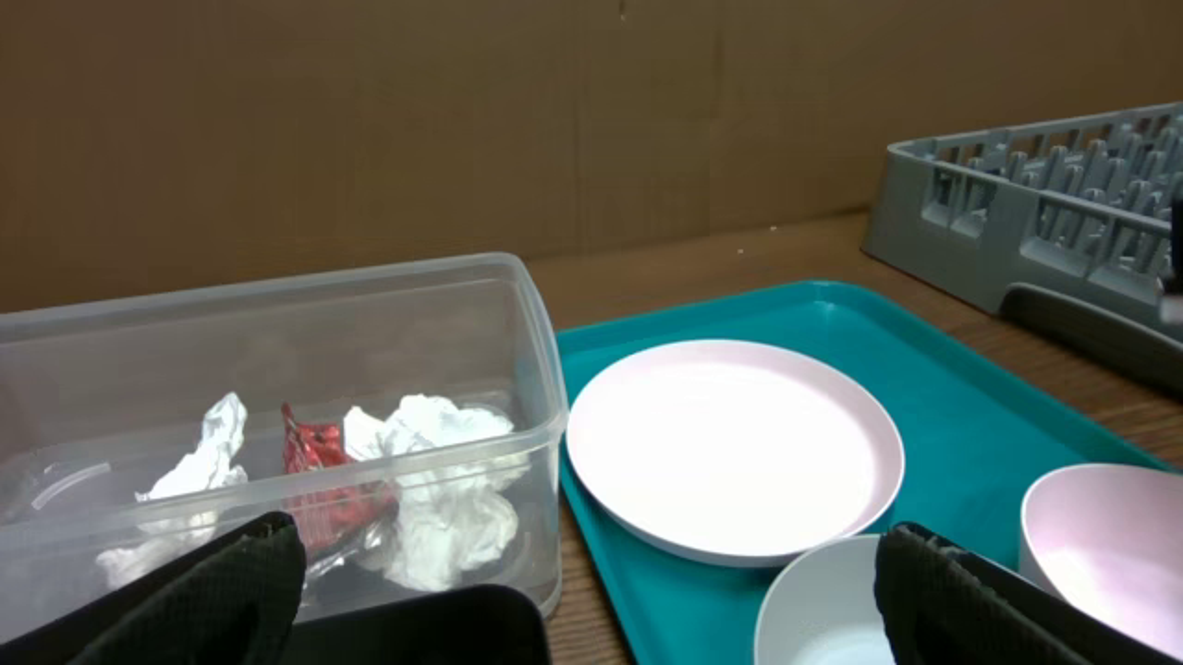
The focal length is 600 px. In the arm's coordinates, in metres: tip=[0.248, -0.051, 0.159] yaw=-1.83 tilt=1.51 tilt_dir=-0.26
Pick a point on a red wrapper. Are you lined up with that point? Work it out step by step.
Red wrapper: at (339, 510)
Spot straight below the gripper: below the image
Error right in the image: about -0.096 m
Error up in the image: about 0.093 m
Image right, in the arm's axes = (cos(yaw), sin(yaw)) = (cos(-1.83), sin(-1.83)) = (-0.256, -0.967)
Image up, in the arm's axes = (-sin(yaw), cos(yaw)) = (0.967, -0.256)
Move = error right * image right + error up * image up = -0.096 * (-0.256, -0.967) + 0.093 * (0.967, -0.256) = (0.115, 0.069) m
New position = tip + move = (0.248, -0.051) + (0.115, 0.069) = (0.363, 0.018) m
Distance to move = sqrt(0.115^2 + 0.069^2) = 0.134 m
Lined up (within 0.02 m)? 0.134 >= 0.02, so no
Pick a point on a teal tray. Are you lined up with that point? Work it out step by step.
Teal tray: at (987, 431)
Spot straight below the gripper: below the image
Error right in the image: about 0.236 m
Error up in the image: about 0.221 m
Image right, in the arm's axes = (cos(yaw), sin(yaw)) = (cos(-1.83), sin(-1.83)) = (-0.256, -0.967)
Image up, in the arm's axes = (-sin(yaw), cos(yaw)) = (0.967, -0.256)
Move = error right * image right + error up * image up = 0.236 * (-0.256, -0.967) + 0.221 * (0.967, -0.256) = (0.153, -0.285) m
New position = tip + move = (0.248, -0.051) + (0.153, -0.285) = (0.401, -0.336) m
Distance to move = sqrt(0.153^2 + (-0.285)^2) = 0.323 m
Lined up (within 0.02 m)? 0.323 >= 0.02, so no
